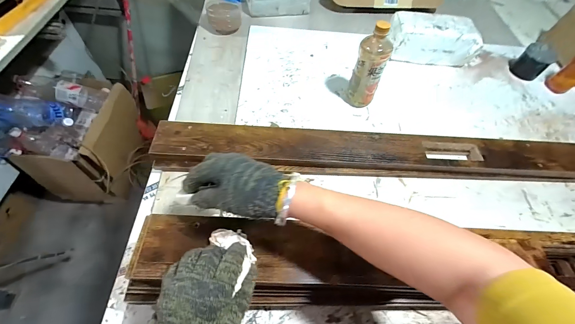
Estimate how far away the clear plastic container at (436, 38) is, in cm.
79.8
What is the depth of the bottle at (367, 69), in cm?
62.2
